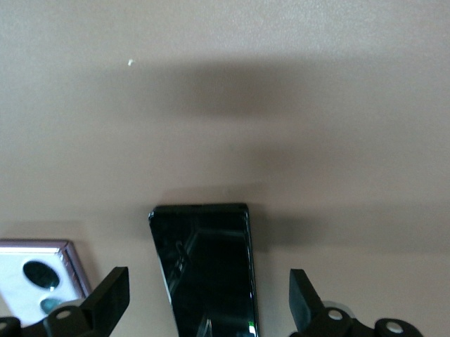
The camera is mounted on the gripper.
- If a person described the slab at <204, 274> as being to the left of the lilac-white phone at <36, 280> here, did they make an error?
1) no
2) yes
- 2) yes
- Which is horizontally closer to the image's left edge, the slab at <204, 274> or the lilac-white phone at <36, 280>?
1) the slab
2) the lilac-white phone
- 2) the lilac-white phone
